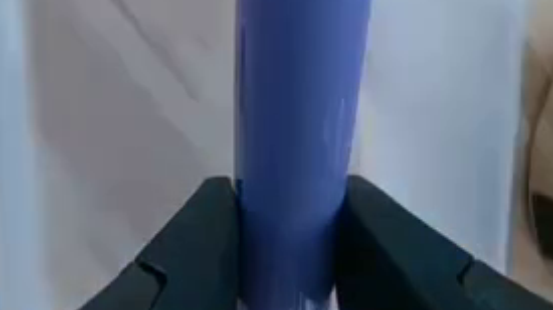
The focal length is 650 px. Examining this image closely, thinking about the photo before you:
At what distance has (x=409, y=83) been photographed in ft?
0.740

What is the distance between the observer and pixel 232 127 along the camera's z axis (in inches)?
8.21

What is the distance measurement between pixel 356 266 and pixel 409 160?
5.98 inches

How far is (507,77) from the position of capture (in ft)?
0.781

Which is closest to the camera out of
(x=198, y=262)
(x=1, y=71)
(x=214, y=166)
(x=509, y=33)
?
(x=198, y=262)

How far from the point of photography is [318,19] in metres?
0.076

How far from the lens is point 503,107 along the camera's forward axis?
0.242m

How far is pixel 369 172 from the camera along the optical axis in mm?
230

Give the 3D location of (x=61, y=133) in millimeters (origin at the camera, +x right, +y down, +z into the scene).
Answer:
(-64, -6, 191)

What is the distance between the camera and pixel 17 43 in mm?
178

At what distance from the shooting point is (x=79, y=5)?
0.181 metres

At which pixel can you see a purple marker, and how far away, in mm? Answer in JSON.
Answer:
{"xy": [308, 31], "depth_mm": 77}

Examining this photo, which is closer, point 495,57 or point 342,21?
point 342,21

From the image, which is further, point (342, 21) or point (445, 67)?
point (445, 67)

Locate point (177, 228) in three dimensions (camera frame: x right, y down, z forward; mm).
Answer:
(-13, 9, 84)

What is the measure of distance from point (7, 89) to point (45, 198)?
0.115 feet

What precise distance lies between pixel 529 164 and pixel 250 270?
0.182 m
